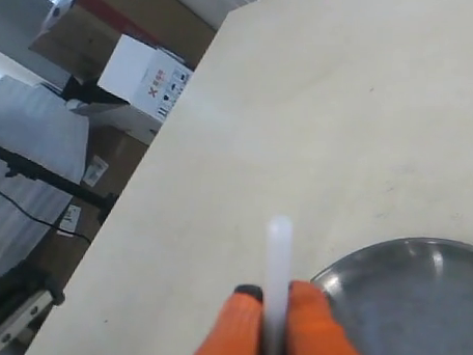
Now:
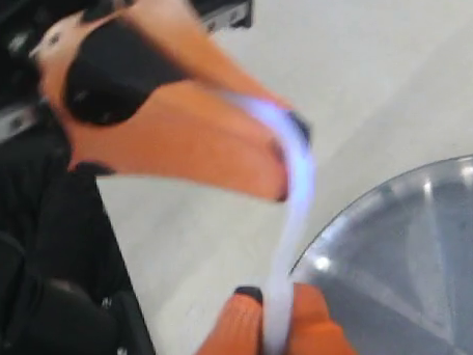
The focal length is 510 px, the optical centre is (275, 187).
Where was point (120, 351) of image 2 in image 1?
out of view
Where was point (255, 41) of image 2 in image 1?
[158, 190]
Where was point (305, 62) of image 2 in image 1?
[204, 199]
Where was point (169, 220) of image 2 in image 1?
out of view
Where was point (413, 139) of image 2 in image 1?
[307, 245]
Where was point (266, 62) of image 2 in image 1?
[171, 208]
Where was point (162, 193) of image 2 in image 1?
out of view
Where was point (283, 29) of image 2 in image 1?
[180, 173]
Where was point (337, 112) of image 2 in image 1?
[241, 238]
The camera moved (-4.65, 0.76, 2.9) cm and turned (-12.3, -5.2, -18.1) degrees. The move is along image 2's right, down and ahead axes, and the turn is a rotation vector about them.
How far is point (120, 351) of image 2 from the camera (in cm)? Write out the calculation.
In image 1: out of view, so can't triangulate
Depth by eye ≈ 42.3 cm
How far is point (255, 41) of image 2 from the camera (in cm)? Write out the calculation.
In image 1: (158, 190)
Lens distortion: small
Corrected for the turn = (158, 190) rotated by (12.3, 5.2, 18.1) degrees = (225, 51)
Parallax in x = 225 - 255 = -30 px
Pixels from centre = 225 - 275 = -50 px
Depth = (focal length × move right - pixels from centre × move ahead) / parallax = (510 × (-4.65) - (-50) × 2.9) / (-30) = (-2371.5 - (-145)) / (-30) = -2226.5 / (-30) = 74.2 cm
